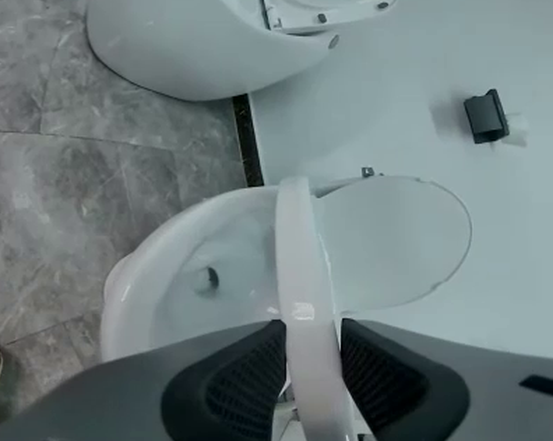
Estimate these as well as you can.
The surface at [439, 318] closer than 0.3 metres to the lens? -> no
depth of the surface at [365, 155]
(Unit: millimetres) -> 769 millimetres
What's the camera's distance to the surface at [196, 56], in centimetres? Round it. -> 45 centimetres
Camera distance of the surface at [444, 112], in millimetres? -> 595 millimetres
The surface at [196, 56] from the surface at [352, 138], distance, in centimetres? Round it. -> 62 centimetres
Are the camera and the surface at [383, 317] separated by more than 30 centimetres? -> yes
